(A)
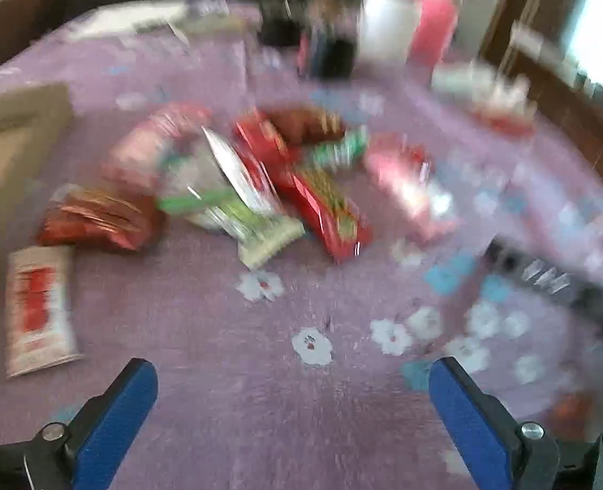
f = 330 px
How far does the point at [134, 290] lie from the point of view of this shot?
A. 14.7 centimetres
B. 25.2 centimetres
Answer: A
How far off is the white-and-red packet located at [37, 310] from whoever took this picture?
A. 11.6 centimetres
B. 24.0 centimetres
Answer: A
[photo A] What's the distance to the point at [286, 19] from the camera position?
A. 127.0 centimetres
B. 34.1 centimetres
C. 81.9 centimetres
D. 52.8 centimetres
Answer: B
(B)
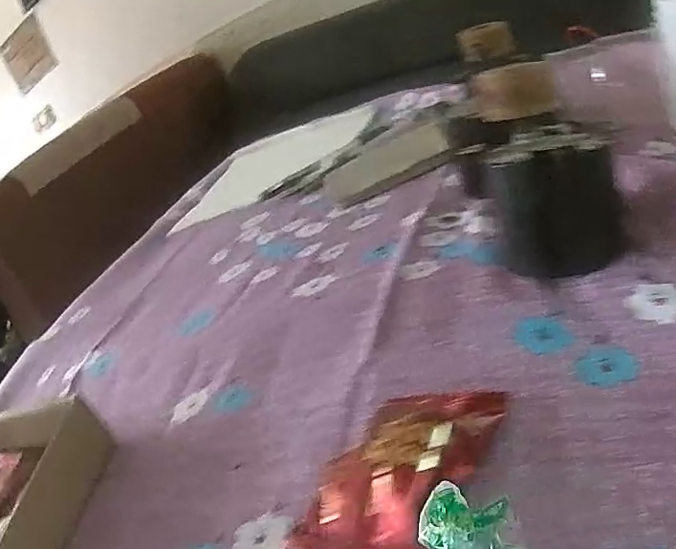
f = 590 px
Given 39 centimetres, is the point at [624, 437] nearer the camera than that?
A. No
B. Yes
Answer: B
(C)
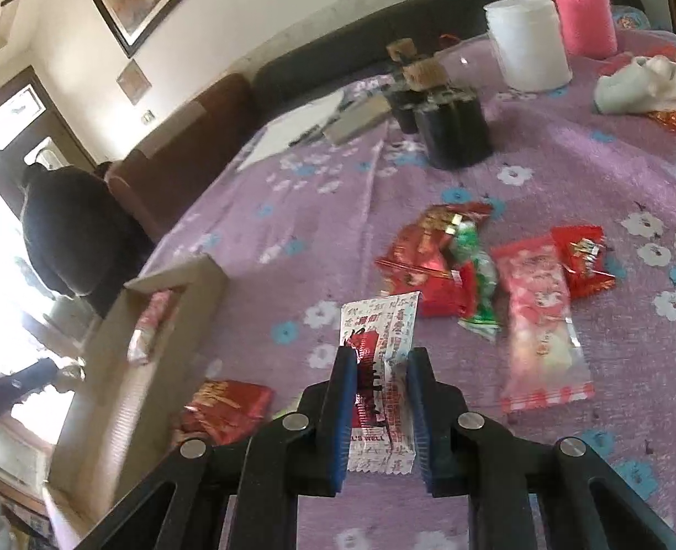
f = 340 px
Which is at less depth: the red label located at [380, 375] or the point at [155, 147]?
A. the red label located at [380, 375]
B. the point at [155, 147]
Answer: A
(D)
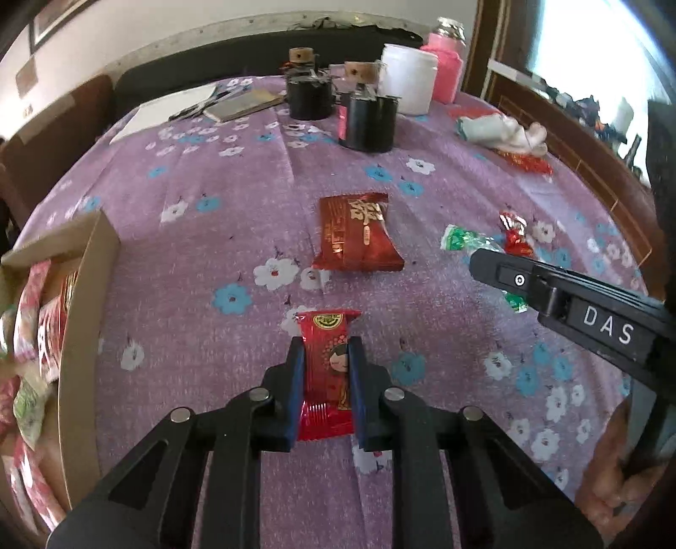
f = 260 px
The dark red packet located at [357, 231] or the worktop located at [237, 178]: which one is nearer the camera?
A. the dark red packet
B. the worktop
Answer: A
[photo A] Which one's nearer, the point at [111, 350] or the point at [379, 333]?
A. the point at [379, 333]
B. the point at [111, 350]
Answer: B
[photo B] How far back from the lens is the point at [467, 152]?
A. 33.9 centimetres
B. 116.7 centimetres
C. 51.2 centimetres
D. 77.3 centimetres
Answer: A
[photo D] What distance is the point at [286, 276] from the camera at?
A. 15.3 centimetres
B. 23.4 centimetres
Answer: A
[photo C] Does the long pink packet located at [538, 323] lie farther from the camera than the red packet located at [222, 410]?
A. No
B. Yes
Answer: A
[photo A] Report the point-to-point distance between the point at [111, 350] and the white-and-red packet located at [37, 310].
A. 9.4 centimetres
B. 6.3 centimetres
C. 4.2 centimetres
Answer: C
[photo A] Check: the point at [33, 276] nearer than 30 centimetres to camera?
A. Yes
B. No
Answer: A
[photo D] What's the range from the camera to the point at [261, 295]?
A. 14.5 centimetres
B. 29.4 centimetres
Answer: A
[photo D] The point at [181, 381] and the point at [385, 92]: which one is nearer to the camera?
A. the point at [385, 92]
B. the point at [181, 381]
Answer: B
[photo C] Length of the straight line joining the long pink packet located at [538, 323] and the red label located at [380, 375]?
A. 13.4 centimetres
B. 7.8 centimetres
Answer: B
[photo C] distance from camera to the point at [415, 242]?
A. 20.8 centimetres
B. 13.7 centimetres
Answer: A
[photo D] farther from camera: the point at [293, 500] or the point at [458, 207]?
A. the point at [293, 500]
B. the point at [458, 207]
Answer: B
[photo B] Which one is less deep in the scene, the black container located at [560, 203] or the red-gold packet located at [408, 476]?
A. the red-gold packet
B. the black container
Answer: A
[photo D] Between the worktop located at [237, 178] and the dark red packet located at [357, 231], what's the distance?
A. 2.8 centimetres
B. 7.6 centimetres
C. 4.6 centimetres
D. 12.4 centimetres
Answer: D
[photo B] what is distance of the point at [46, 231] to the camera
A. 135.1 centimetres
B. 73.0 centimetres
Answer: A
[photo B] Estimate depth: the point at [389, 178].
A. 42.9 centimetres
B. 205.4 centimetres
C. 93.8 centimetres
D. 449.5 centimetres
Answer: A
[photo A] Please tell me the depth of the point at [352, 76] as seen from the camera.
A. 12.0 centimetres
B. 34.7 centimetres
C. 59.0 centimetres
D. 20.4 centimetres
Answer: B
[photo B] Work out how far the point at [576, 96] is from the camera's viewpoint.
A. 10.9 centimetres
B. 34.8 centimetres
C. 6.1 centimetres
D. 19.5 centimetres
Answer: B
